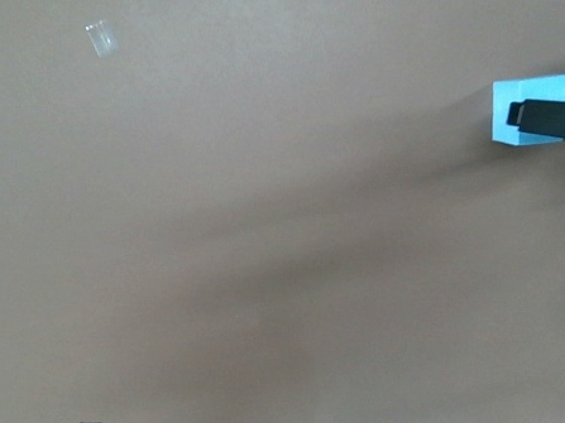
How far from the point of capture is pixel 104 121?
1.708 feet

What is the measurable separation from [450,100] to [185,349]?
41.6 centimetres

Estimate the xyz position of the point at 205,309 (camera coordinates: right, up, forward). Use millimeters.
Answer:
(-92, -118, 578)

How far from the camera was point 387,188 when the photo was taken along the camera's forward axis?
54.4 centimetres

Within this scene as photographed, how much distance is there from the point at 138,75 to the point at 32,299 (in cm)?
29.3

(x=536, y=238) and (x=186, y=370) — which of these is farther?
(x=186, y=370)

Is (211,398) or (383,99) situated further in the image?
(211,398)

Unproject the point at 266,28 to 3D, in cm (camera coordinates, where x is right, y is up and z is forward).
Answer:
(-1.6, 18.1, 50.0)

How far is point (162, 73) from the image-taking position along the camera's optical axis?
0.51 m

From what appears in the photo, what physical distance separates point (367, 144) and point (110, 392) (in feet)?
1.44

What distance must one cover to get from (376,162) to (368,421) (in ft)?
1.11

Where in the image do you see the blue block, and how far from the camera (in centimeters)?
(504,115), 50.3 centimeters

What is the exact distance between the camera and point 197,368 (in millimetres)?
598

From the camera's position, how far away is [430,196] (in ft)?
1.79

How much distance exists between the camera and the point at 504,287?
0.57m

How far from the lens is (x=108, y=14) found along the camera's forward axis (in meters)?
0.49

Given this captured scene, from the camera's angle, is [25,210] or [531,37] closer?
[531,37]

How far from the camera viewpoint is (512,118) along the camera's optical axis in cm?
48.3
